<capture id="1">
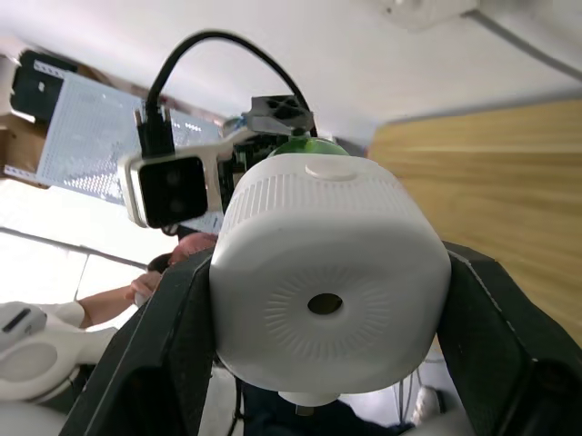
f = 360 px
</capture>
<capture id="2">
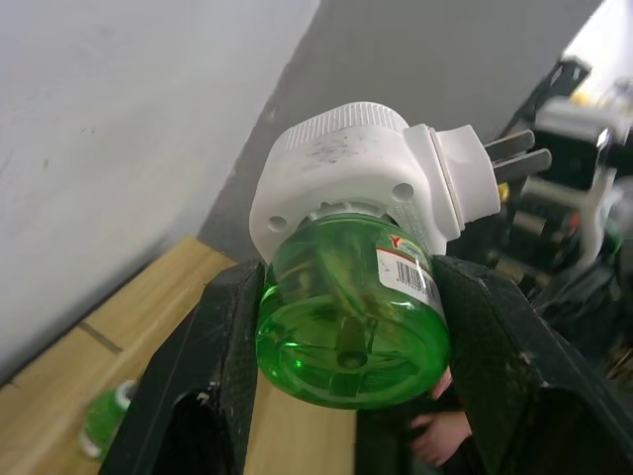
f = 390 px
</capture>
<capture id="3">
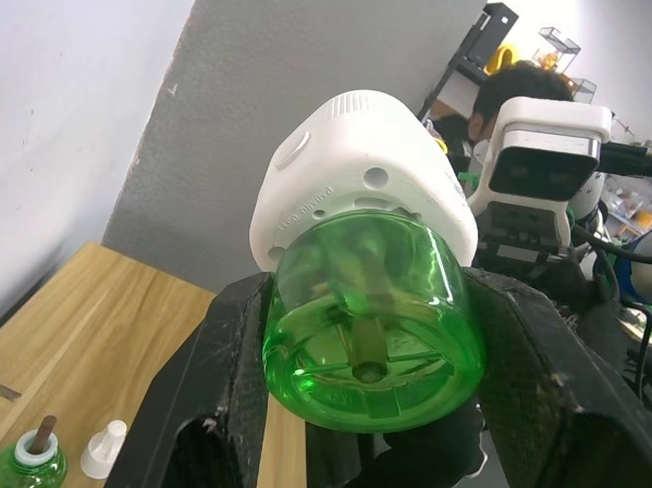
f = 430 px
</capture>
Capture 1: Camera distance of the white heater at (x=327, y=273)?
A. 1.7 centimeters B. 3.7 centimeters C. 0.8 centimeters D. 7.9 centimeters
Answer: D.
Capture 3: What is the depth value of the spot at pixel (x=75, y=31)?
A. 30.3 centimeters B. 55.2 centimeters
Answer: A.
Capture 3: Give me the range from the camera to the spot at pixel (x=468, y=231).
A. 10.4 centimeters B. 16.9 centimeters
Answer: A.
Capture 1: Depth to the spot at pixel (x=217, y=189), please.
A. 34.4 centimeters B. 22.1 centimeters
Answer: B.
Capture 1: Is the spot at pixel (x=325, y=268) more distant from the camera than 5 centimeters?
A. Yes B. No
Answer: A.
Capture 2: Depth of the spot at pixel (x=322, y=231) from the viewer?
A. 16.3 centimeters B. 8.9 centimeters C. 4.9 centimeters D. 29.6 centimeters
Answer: B.
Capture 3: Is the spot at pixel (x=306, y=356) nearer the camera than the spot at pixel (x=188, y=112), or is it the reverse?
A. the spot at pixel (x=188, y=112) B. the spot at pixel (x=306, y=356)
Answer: B.
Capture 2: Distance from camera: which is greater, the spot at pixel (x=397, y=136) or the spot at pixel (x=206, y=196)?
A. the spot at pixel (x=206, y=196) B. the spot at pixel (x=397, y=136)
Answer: A.
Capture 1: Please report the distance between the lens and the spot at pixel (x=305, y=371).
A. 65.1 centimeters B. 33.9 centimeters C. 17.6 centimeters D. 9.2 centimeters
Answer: D.
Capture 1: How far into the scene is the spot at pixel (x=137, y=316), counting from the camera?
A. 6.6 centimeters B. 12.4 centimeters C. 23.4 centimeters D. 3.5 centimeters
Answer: A.
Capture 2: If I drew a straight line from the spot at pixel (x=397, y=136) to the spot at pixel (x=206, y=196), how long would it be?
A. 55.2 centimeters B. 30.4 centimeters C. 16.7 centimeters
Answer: A.
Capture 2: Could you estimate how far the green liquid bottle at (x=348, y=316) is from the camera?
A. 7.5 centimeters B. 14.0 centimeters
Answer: A.
